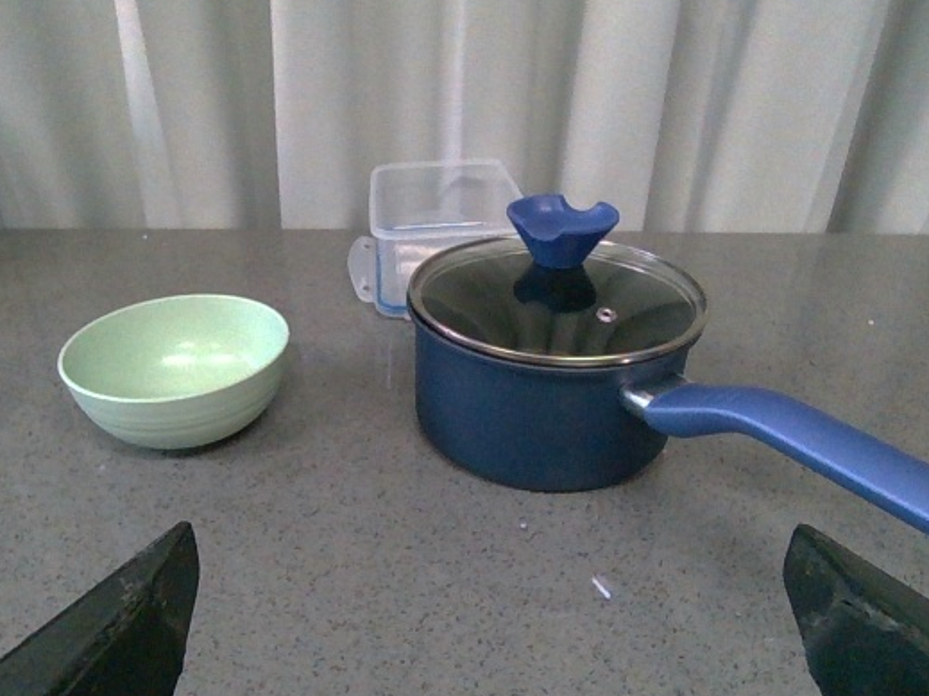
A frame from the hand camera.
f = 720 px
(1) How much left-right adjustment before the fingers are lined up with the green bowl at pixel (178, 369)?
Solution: 175 mm left.
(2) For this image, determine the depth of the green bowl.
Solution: Close to 488 mm.
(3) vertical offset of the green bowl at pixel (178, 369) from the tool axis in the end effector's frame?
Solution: Move 167 mm down.
